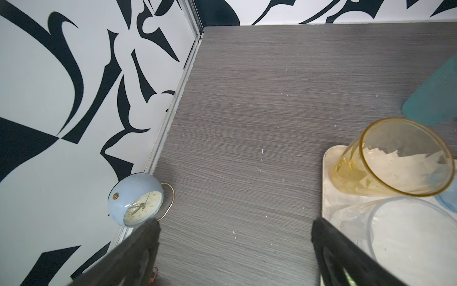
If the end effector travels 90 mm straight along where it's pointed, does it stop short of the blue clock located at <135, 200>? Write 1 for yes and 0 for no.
1
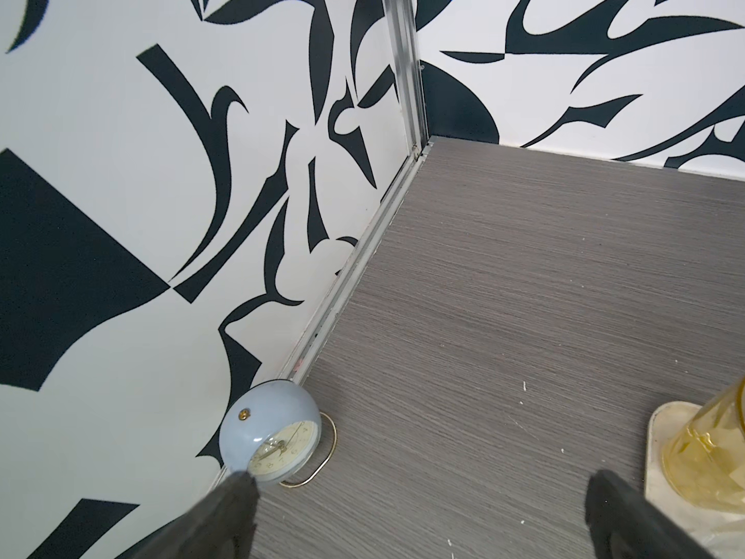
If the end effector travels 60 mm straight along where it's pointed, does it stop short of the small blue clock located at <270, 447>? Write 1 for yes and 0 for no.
1
